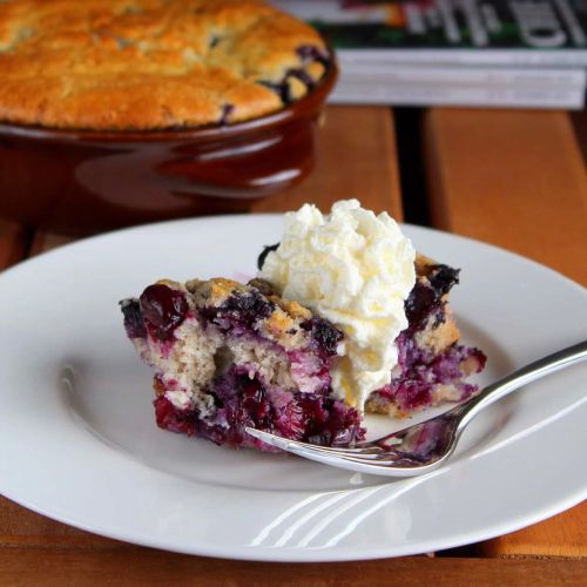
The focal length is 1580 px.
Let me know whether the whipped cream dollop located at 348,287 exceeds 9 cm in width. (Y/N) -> N
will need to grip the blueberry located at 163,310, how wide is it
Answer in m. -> About 0.017 m.
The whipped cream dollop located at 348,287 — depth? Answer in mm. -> Roughly 490 mm.
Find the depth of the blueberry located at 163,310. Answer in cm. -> Somewhere near 48.9 cm.
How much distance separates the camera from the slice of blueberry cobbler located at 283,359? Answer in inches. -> Depth: 19.5 in.
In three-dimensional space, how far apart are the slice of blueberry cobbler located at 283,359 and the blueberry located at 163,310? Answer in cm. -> They're about 4.0 cm apart.
